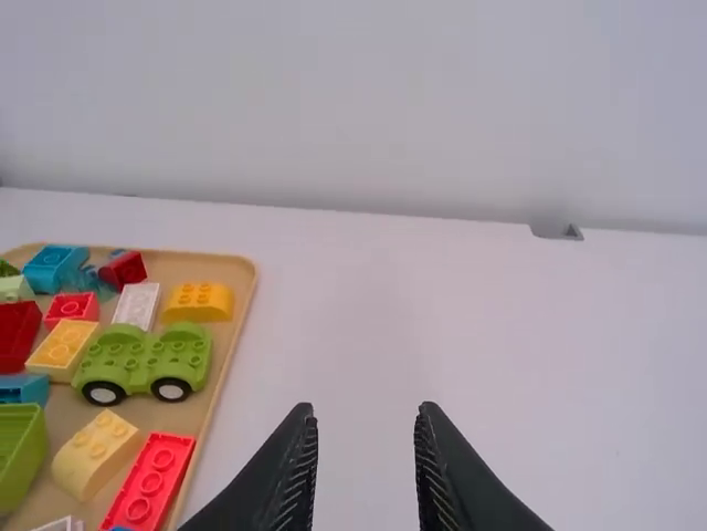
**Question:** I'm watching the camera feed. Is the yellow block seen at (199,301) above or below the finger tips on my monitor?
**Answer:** above

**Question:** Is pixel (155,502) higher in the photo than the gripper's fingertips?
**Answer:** no

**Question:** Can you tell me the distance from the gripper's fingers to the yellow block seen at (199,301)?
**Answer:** roughly 331 millimeters

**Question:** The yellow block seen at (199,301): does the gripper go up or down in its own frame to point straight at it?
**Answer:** down

